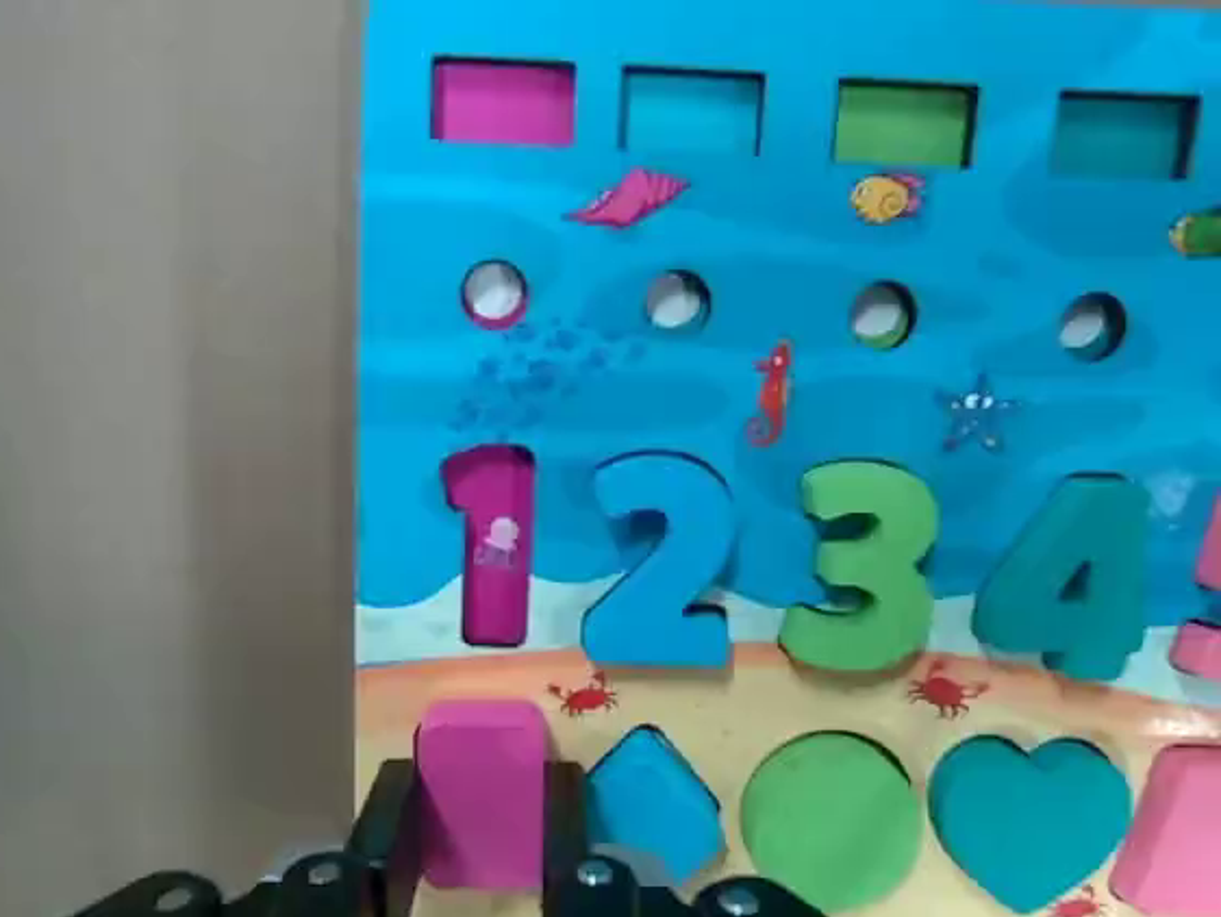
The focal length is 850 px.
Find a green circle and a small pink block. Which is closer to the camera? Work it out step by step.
Green circle: at (833, 809), depth: about 17.2 cm
Small pink block: at (479, 750), depth: about 14.9 cm
Compare the depths: 14.9 < 17.2
Closer to the camera: small pink block
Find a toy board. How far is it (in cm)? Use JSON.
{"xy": [789, 359], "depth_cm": 16.3}
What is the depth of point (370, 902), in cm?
11.3
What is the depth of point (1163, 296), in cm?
16.2
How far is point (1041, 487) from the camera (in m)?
0.17
